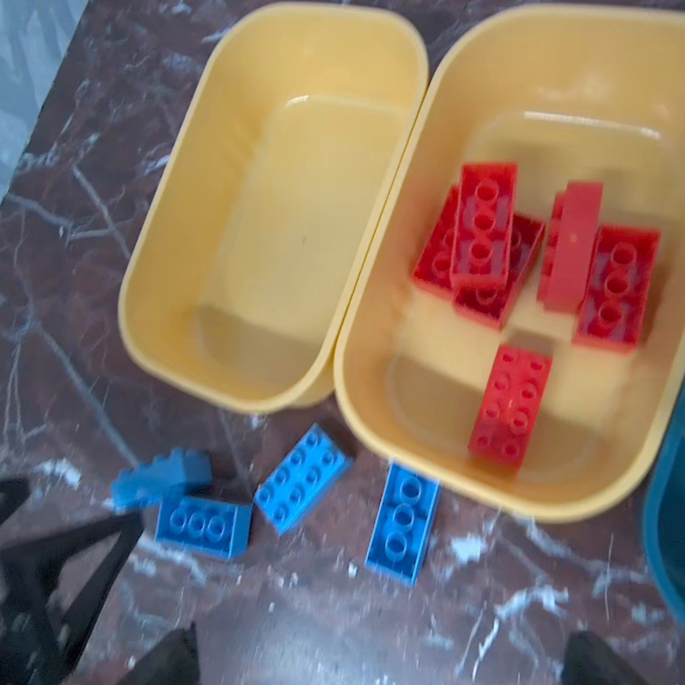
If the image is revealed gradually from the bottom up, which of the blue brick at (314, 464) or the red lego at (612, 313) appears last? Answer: The red lego
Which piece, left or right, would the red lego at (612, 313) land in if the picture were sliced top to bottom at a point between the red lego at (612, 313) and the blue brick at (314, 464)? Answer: Right
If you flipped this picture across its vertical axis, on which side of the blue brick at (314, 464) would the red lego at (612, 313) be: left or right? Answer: Left
